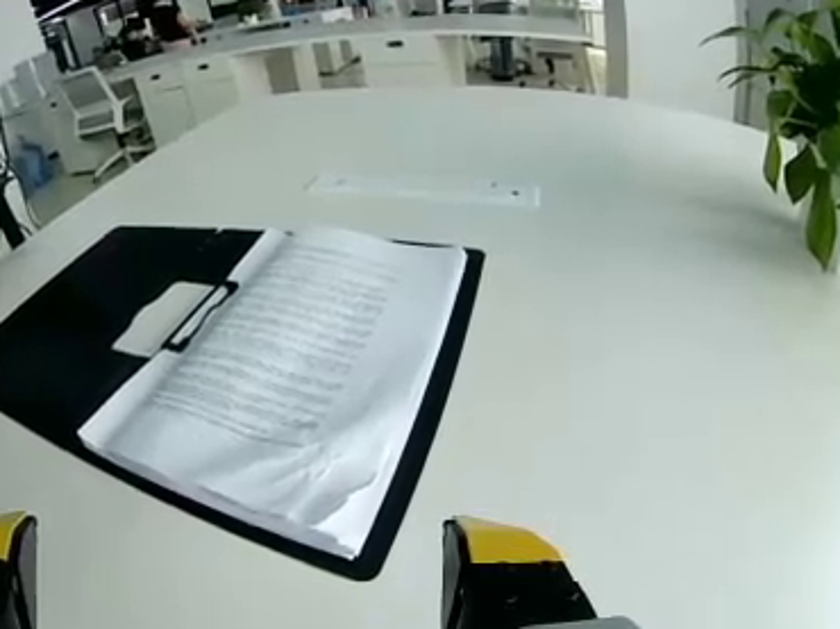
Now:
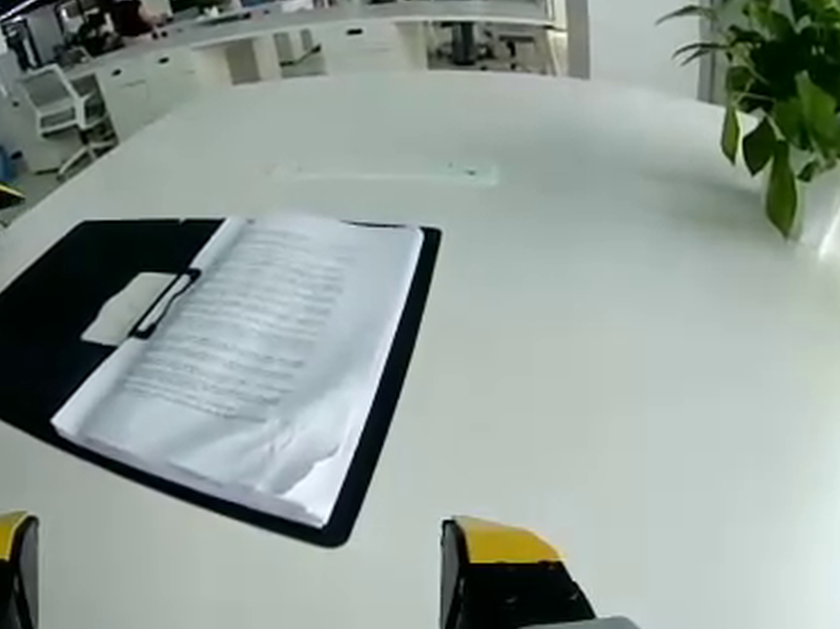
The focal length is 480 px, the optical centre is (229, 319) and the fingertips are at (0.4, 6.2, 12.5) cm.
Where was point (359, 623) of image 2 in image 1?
out of view
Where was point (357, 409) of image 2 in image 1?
[394, 438]
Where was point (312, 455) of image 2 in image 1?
[347, 485]
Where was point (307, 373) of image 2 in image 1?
[345, 397]
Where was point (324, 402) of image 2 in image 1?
[360, 429]
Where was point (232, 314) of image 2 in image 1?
[270, 332]
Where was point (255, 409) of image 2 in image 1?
[290, 433]
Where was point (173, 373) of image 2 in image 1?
[206, 390]
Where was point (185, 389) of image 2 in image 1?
[217, 408]
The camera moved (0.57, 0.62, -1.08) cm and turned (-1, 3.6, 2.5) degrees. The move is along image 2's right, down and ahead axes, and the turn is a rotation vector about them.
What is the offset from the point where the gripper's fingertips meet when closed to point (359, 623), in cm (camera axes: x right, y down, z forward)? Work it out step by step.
In image 1: out of view, so can't triangulate
Depth ≈ 19.1 cm
Right of the camera ≈ 6.2 cm
Down from the camera ≈ 14.6 cm
From the fingertips = (right, down, depth) - fingertips = (6.2, 14.6, 19.1) - (0.4, 6.2, 12.5) = (5.8, 8.4, 6.6) cm
Between the fingers? no
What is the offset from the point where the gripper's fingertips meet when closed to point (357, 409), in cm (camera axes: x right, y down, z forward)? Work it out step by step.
In image 1: (394, 438)
Lens distortion: too large to triangulate
Depth ≈ 28.2 cm
Right of the camera ≈ 7.8 cm
Down from the camera ≈ 5.5 cm
From the fingertips = (right, down, depth) - fingertips = (7.8, 5.5, 28.2) - (0.4, 6.2, 12.5) = (7.4, -0.7, 15.7) cm
Between the fingers? no
